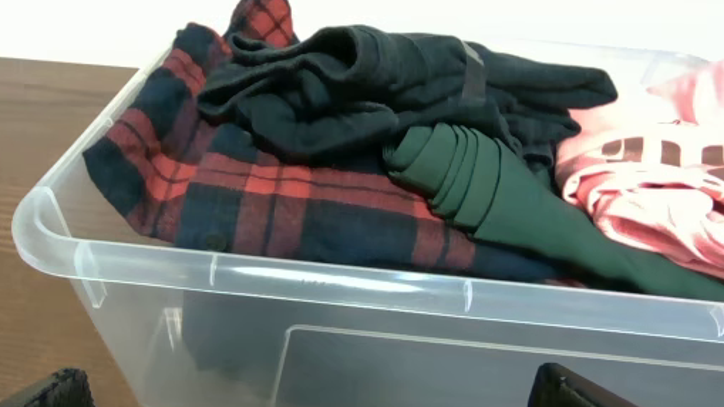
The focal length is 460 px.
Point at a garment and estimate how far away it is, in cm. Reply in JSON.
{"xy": [327, 96], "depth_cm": 20.4}
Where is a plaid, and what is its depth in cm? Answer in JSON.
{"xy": [206, 195], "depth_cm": 20.1}
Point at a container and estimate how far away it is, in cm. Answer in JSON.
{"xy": [255, 340], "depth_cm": 18.4}
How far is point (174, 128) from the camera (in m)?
0.226
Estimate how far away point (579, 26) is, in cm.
54.4
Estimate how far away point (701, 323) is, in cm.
14.5
